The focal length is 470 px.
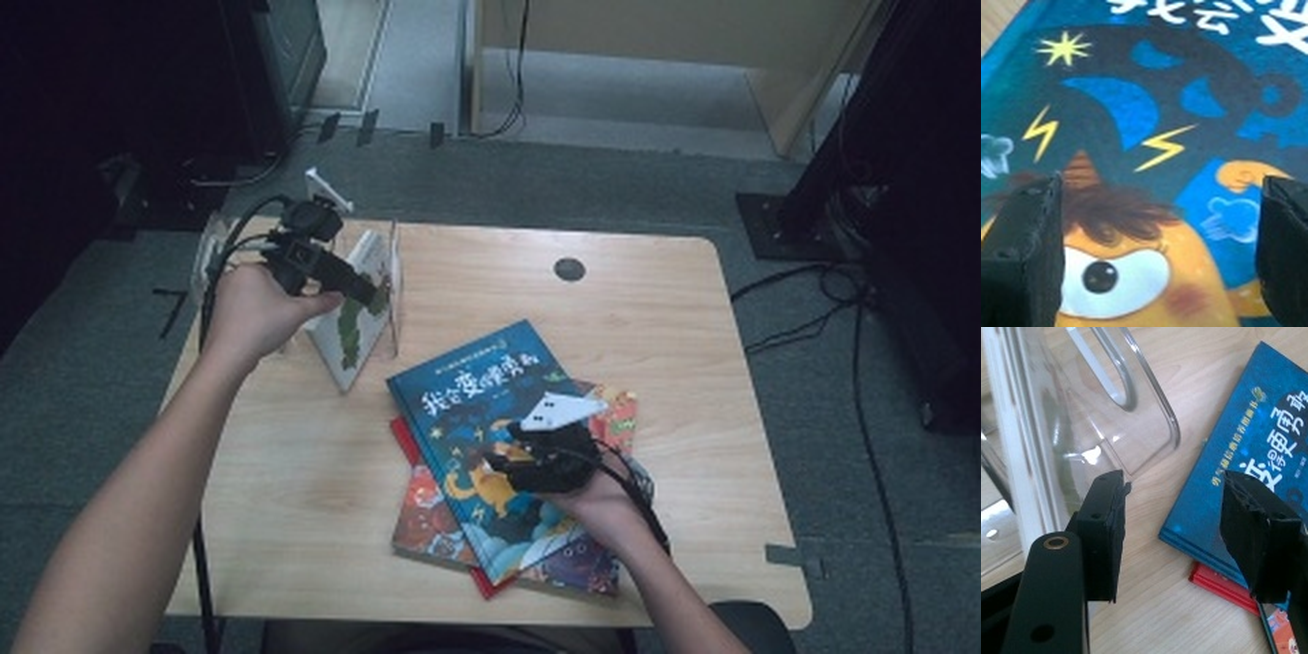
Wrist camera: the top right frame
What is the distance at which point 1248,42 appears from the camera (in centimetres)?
15.8

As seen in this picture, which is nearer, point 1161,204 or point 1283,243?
point 1283,243

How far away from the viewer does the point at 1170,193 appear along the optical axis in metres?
0.13

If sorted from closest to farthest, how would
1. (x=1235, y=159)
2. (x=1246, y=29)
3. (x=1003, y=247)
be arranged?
(x=1003, y=247) < (x=1235, y=159) < (x=1246, y=29)

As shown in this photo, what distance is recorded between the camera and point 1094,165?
13.3 cm

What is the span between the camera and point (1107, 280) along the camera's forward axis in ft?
0.37

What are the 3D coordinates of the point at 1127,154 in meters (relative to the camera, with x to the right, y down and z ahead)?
(-0.005, -0.002, 0.134)

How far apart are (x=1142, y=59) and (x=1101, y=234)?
6.4cm

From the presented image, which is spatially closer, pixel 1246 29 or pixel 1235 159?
pixel 1235 159

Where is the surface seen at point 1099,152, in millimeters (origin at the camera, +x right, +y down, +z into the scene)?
(-13, -3, 135)

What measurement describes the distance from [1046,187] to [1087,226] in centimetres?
2.8

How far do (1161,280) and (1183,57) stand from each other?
7.6 cm

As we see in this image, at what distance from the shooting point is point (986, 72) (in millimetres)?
156

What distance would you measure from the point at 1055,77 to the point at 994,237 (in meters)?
0.09

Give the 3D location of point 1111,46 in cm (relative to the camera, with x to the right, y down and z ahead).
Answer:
(-1.1, -3.9, 15.9)

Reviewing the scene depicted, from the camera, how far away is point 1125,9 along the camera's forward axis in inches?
6.68

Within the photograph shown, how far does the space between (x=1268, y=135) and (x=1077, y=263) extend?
0.06 meters

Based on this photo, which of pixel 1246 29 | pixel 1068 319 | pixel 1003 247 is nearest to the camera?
pixel 1003 247

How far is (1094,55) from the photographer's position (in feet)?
0.52

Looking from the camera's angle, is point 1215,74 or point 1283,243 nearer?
point 1283,243

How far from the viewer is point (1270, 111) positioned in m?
0.14

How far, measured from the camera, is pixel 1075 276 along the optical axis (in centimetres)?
11.4

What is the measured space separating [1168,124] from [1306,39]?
0.186 feet
